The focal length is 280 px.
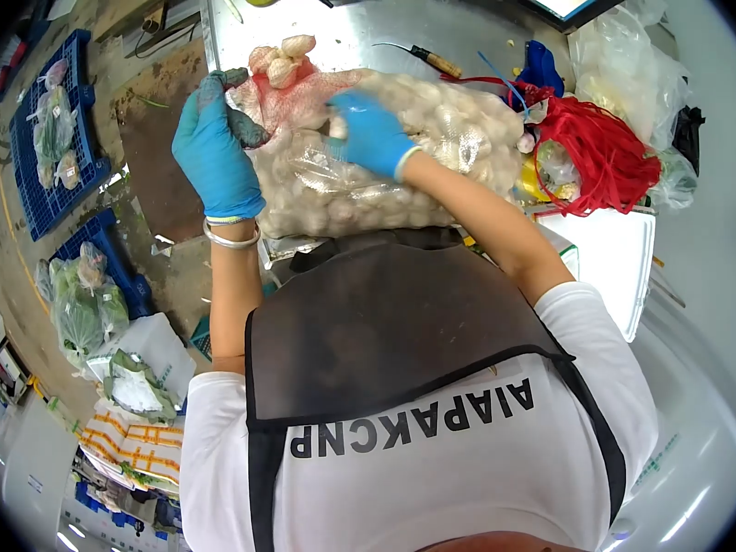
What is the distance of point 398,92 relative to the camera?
36.1cm

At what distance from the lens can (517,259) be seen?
323 mm

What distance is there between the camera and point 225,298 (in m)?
0.278

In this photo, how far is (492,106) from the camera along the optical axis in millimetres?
371

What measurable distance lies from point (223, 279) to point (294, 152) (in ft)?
0.696

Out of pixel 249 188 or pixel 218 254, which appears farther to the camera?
pixel 218 254

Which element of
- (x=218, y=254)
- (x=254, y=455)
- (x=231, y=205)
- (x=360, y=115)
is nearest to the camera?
(x=254, y=455)

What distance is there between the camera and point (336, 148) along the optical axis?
35.9 centimetres

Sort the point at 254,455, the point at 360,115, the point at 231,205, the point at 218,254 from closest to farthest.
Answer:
the point at 254,455 → the point at 231,205 → the point at 218,254 → the point at 360,115

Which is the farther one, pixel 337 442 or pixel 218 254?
pixel 218 254

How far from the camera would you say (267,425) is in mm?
168

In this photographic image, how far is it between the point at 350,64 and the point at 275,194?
298mm

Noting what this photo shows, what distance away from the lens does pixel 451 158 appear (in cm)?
37.2

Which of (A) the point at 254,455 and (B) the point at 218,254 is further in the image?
(B) the point at 218,254

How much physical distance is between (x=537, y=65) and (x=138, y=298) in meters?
2.082

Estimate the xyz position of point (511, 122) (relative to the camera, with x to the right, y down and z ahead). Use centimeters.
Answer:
(23.4, -25.1, 37.0)

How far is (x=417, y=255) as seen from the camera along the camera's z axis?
269 millimetres

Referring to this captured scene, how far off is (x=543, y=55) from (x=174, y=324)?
2173mm

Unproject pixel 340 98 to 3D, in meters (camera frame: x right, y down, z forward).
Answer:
(-0.037, -0.232, 0.317)

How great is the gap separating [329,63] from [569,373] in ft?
1.942

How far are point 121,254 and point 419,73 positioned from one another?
183.9 centimetres

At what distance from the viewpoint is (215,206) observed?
21.3 centimetres

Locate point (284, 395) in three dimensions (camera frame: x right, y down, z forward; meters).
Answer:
(-0.061, 0.087, 0.188)
